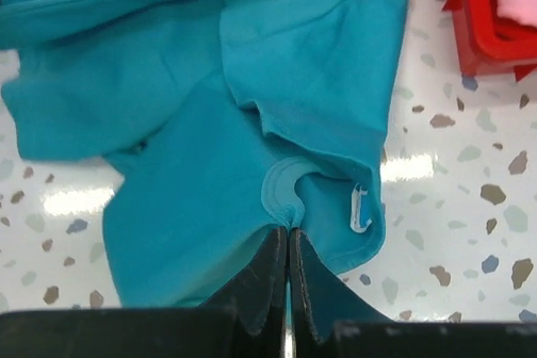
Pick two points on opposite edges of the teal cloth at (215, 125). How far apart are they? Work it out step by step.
Physical span: about 31.4 cm
Edges: (21, 152), (389, 101)
Span in pixels = sqrt((389 - 21)^2 + (152 - 101)^2) = 372 px
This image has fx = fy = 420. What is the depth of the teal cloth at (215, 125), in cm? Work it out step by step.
Depth = focal length * physical span / span in pixels = 420 * 31.4 / 372 = 35.5 cm
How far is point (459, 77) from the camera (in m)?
0.357
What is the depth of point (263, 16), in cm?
35.3
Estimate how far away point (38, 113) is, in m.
0.351
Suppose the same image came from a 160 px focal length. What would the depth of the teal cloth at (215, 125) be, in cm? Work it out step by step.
Depth = focal length * physical span / span in pixels = 160 * 31.4 / 372 = 13.5 cm
